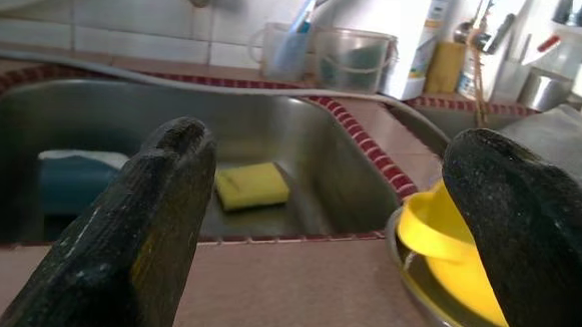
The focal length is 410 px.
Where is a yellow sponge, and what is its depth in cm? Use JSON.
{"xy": [256, 185], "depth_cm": 57.5}
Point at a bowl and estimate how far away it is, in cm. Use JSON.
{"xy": [451, 243], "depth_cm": 21.4}
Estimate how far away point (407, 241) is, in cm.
22.8
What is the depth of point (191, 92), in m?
0.551
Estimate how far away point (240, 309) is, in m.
0.221
